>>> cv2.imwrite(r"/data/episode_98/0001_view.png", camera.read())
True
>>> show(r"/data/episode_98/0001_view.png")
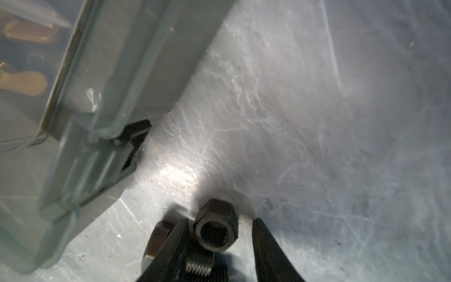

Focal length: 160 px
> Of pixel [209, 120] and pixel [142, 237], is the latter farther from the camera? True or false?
True
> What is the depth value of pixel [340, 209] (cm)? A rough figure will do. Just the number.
9
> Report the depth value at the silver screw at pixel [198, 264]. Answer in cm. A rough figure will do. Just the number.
9
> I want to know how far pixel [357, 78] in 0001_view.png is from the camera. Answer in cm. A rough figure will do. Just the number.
7
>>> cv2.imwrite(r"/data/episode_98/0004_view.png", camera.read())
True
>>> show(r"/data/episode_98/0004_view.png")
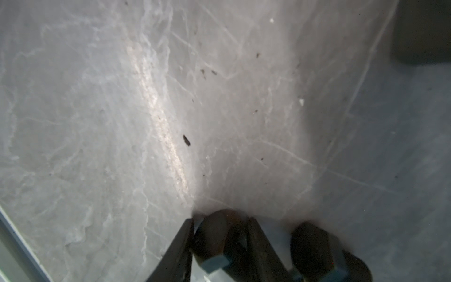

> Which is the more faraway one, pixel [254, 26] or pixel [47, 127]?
pixel [47, 127]
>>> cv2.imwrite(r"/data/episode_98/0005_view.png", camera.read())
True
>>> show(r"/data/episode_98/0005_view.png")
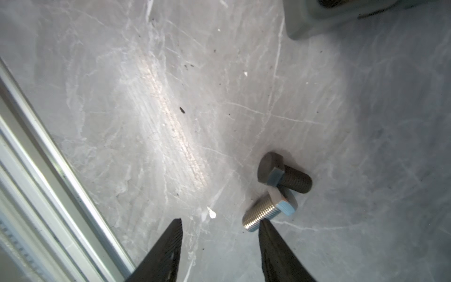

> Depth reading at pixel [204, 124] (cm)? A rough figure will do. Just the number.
14
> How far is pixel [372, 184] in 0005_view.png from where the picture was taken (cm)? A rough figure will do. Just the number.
13
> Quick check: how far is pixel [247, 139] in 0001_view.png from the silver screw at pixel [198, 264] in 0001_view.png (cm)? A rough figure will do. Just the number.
8
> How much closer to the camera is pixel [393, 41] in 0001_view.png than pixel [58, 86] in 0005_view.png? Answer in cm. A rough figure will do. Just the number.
8
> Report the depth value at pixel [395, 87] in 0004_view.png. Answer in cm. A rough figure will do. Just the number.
7
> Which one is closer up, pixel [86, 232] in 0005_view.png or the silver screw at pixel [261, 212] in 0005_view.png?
silver screw at pixel [261, 212] in 0005_view.png
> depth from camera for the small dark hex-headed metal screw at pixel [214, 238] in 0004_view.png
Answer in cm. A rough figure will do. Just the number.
8
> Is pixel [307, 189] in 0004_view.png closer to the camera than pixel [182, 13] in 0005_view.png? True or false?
True
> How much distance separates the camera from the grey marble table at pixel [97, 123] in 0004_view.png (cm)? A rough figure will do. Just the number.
9
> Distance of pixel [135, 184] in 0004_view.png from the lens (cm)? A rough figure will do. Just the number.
9
